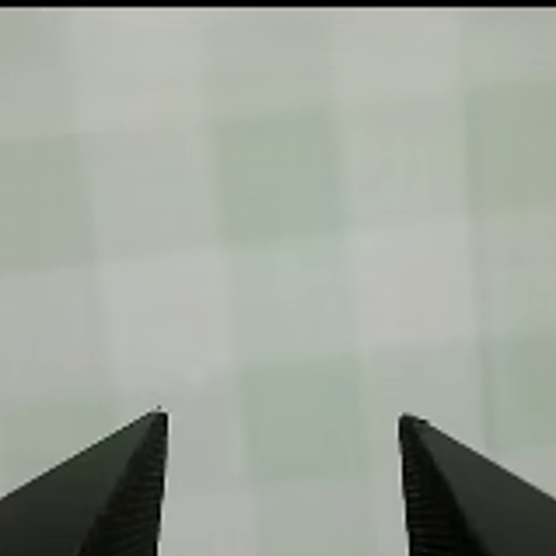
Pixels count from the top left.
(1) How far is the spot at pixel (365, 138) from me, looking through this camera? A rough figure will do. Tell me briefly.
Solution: About 0.26 m.
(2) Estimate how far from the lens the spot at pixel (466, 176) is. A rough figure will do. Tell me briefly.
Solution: It's roughly 0.26 m from the lens.
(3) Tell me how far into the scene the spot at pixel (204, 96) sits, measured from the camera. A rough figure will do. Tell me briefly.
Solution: 0.25 m.
